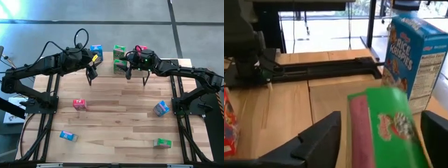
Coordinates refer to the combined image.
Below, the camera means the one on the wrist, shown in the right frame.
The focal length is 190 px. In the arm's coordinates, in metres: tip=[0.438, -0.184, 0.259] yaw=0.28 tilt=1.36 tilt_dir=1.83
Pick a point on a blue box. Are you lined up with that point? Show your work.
Blue box: at (416, 58)
Where the gripper would land if it went straight down: (383, 118)
Offset right in the image ~ 0.052 m
Offset up in the image ~ 0.129 m
Image right, in the arm's axes = (cos(yaw), sin(yaw)) = (cos(0.28), sin(0.28)) = (0.961, 0.276)
Image up, in the arm's axes = (-sin(yaw), cos(yaw)) = (-0.276, 0.961)
Move = offset right * image right + offset up * image up = 0.052 * (0.961, 0.276) + 0.129 * (-0.276, 0.961) = (0.014, 0.138) m
New position = tip + move = (0.438, -0.184) + (0.014, 0.138) = (0.452, -0.046) m
Length of the move = sqrt(0.014**2 + 0.138**2) = 0.139 m
Lined up (within 0.02 m)? 0.139 >= 0.02, so no
